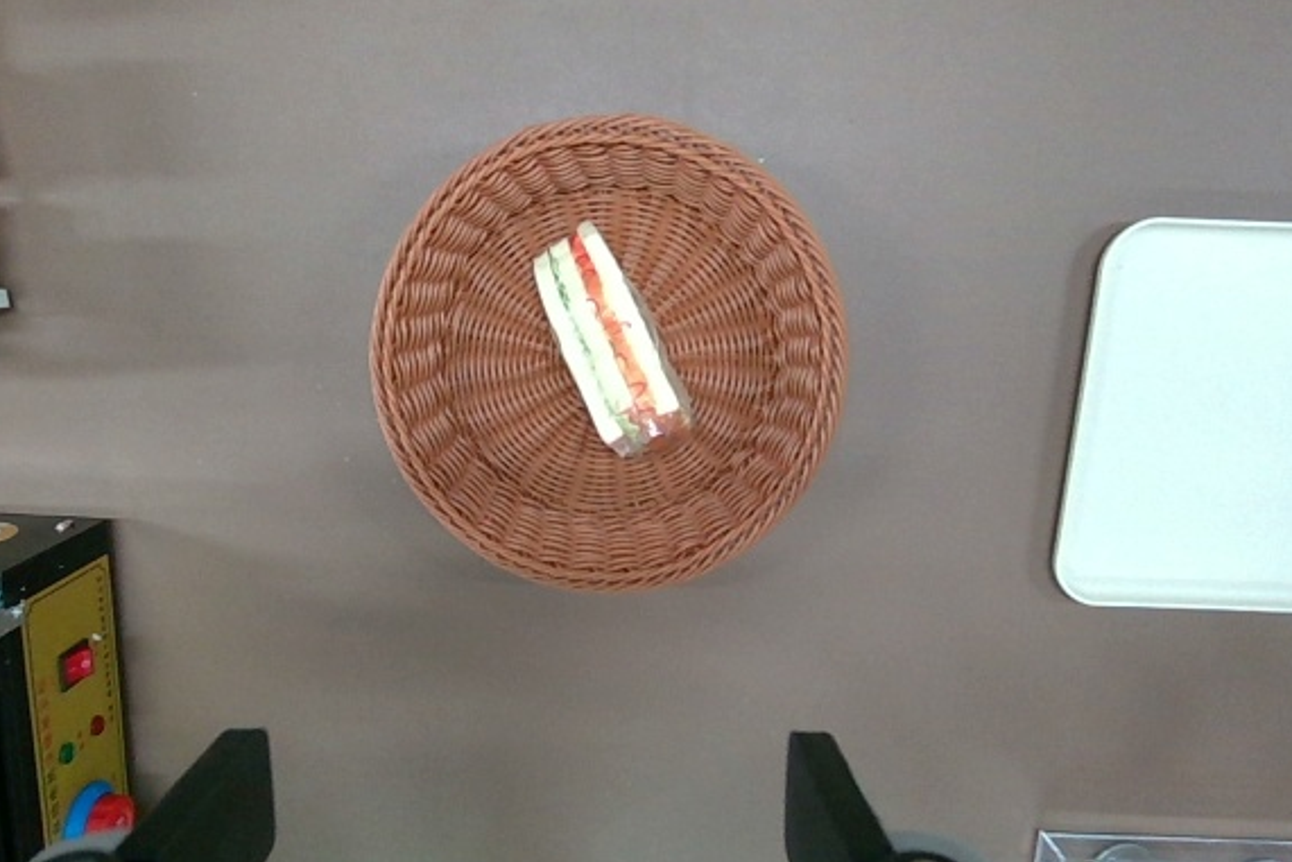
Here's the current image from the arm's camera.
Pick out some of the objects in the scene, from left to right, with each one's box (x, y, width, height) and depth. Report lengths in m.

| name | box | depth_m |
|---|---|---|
| brown wicker basket | [371, 115, 475, 476] | 0.594 |
| packaged bread | [534, 222, 158, 235] | 0.495 |

